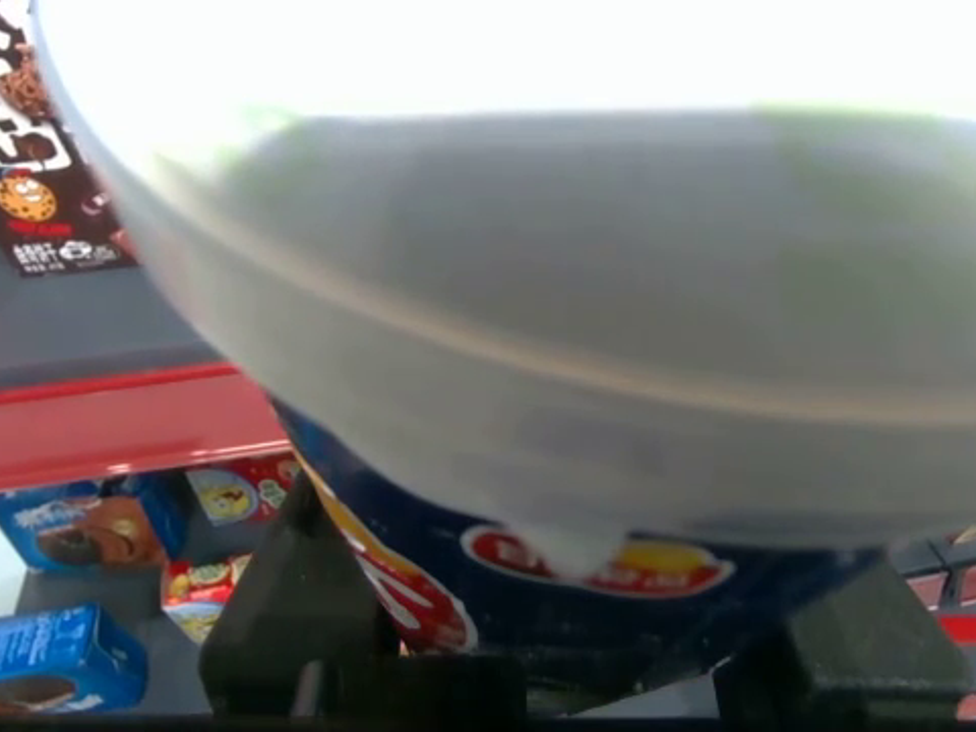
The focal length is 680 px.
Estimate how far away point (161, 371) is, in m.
0.257
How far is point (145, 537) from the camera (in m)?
0.577
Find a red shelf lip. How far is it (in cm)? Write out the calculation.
Position in the image: (39, 440)
Edges: (48, 385), (61, 480)
Size in pixels = √((61 - 48)² + (480 - 385)²) = 96 px
Real size ≈ 3.8 cm
Depth = focal length · real size / size in pixels = 680 · 3.8 / 96 = 26.9 cm
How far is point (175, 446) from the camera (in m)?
0.264
